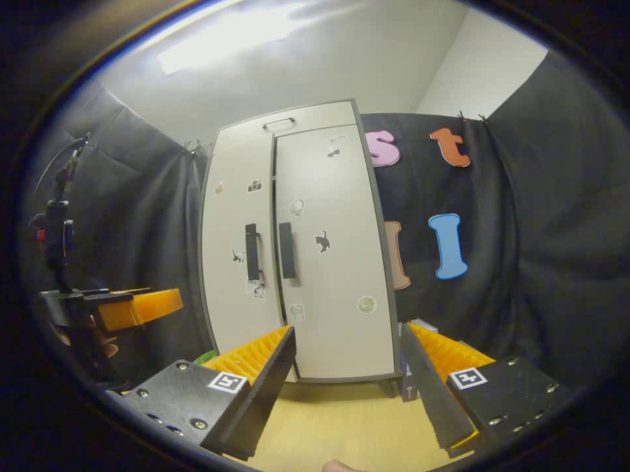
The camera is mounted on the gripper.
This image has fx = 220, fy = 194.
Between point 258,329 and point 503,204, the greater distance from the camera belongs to point 503,204.
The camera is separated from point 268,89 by 1.468 m.
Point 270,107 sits 1.741 m from the camera.
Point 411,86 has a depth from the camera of 1.425 m.
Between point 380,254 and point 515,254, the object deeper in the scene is point 515,254.
